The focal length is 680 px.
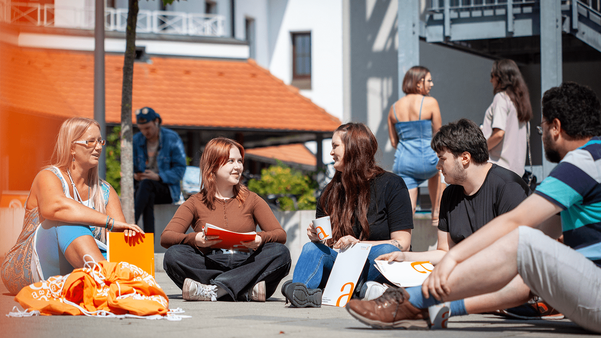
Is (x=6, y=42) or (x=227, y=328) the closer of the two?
(x=6, y=42)

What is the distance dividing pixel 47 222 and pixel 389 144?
832 cm

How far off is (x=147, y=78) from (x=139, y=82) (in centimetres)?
35

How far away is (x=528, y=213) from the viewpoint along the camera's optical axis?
319cm

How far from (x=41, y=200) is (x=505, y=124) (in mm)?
4499

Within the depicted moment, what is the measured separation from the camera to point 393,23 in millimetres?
12422

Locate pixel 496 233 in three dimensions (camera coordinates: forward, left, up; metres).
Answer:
(3.23, -0.93, -0.31)

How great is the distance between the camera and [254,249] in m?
5.07

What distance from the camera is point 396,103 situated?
7.38 metres

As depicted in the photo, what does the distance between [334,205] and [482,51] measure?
7511mm

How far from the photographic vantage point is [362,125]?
499cm

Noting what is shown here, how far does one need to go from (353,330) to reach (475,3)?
8711 millimetres

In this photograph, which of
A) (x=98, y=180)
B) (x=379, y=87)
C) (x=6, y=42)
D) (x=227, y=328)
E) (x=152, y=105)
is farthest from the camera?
(x=152, y=105)

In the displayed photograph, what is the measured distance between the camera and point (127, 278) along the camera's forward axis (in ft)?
13.0

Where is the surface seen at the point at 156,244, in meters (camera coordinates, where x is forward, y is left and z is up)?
(8.30, 1.75, -0.92)

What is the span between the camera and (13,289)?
482cm

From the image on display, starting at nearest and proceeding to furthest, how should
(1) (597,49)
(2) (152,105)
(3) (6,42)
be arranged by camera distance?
(3) (6,42) < (1) (597,49) < (2) (152,105)

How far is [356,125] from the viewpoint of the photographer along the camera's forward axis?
497 centimetres

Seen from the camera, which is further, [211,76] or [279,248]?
[211,76]

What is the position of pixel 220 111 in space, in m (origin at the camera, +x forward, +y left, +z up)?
(15.19, 1.78, 1.28)

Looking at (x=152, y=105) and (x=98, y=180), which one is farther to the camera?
(x=152, y=105)

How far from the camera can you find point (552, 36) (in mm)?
8727

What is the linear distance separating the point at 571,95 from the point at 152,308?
2.51 metres
